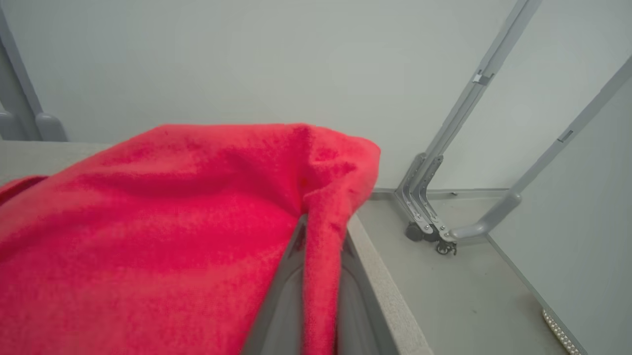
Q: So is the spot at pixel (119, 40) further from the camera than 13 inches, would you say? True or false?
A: true
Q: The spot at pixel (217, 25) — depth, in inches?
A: 17.8 inches
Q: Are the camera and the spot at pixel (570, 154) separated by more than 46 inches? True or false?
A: false
